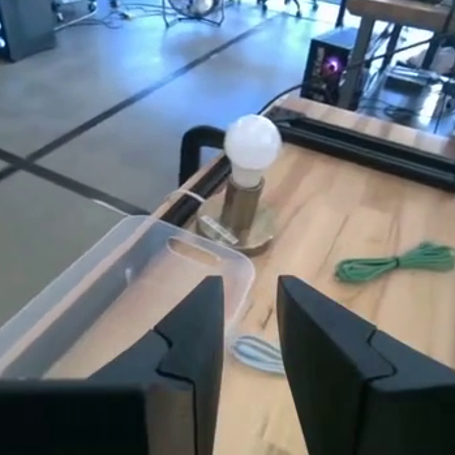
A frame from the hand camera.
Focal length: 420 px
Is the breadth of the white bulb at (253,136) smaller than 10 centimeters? Yes.
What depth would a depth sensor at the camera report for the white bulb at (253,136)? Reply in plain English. Somewhere near 42.7 centimeters.
